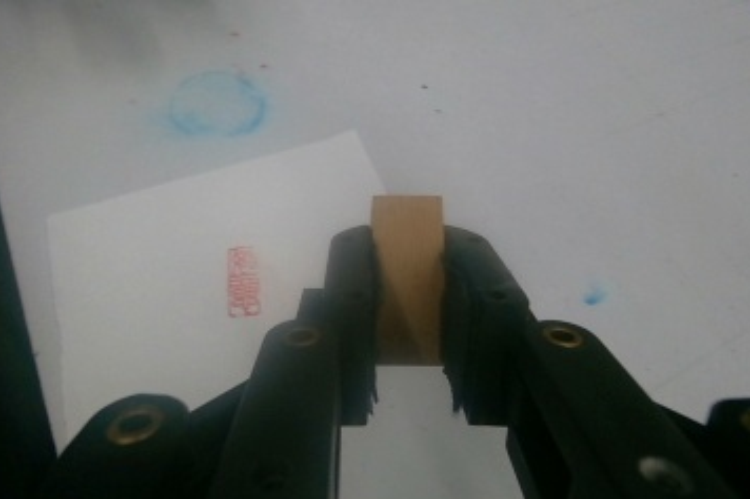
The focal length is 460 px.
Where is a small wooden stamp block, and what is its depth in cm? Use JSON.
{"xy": [407, 268], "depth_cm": 10.3}
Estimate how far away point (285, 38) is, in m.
0.26
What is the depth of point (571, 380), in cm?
6.3
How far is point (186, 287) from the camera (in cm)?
19.4
